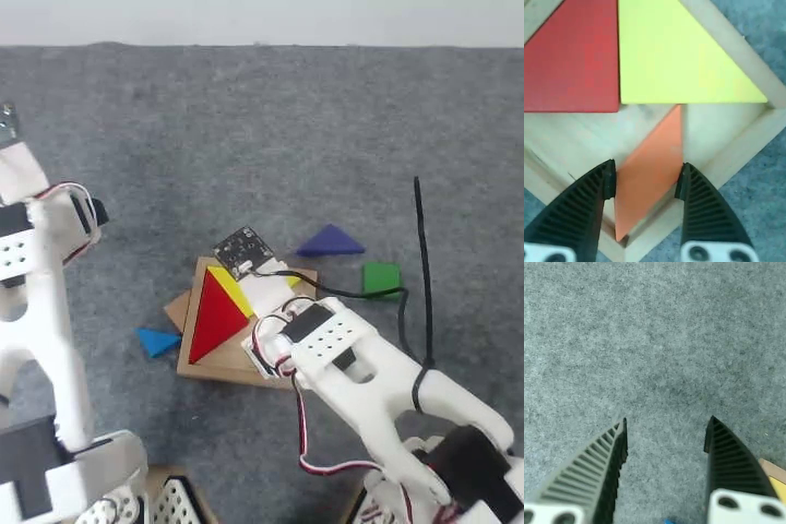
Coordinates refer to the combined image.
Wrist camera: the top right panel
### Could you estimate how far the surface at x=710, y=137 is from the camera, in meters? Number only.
0.136

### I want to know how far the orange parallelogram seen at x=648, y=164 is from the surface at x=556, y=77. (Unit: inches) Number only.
2.5

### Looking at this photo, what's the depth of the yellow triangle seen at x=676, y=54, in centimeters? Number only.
12.1

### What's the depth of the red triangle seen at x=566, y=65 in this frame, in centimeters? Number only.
11.9

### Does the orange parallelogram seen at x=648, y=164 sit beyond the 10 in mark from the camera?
No.

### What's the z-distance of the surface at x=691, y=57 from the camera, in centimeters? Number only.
12.2

